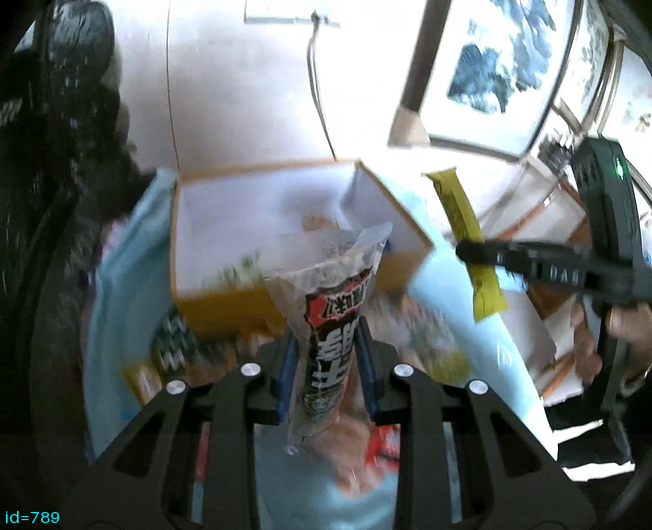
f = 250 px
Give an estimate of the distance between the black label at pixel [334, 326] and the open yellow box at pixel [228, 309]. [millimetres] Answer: Estimated: 191mm.
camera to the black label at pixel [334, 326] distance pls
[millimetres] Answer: Estimated at 94mm.
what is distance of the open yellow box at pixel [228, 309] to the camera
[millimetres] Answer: The open yellow box at pixel [228, 309] sits about 250mm away.
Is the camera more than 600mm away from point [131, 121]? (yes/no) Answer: No
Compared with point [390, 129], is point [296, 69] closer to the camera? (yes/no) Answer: Yes
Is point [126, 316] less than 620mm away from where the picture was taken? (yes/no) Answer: Yes
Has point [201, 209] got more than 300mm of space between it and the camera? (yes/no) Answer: Yes
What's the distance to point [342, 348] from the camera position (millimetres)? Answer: Depth: 103mm.
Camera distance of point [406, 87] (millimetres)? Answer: Around 434mm.
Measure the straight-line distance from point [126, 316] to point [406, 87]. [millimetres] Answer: roughly 686mm
